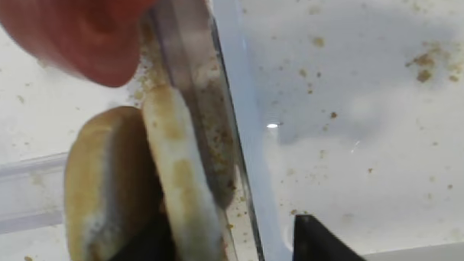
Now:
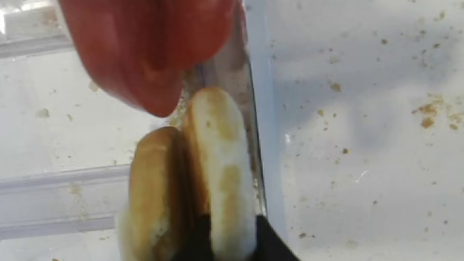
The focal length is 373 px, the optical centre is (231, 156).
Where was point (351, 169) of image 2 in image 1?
[341, 135]
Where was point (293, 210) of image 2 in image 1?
[281, 185]
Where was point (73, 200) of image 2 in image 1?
[37, 192]
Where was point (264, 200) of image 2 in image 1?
[246, 177]
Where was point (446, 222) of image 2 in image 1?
[450, 186]
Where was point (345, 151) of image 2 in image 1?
[333, 115]
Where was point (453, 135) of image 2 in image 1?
[454, 88]
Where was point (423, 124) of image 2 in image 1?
[419, 78]
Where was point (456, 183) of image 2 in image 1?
[459, 142]
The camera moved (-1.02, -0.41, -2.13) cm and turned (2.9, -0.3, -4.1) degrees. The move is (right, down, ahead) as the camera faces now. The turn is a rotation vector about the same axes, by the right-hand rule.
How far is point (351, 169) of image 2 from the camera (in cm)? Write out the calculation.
Same point in image 1: (341, 135)
Lens distortion: small
Without the rotation = (341, 135) rotated by (-2.9, 0.3, 4.1) degrees = (344, 162)
Shift in x = 344 - 351 = -7 px, too small to triangulate
Estimated depth: about 19.6 cm
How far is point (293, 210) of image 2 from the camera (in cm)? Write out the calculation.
Same point in image 1: (281, 185)
Lens distortion: small
Without the rotation = (281, 185) rotated by (-2.9, 0.3, 4.1) degrees = (280, 208)
Shift in x = 280 - 293 = -13 px
Pixels from centre = 280 - 231 = 49 px
Depth = (focal length * move right - pixels from centre * move ahead) / shift = (373 * (-1.02) - 49 * (-2.13)) / (-13) = (-380.46 - (-104.37)) / (-13) = -276.09 / (-13) = 21.2 cm
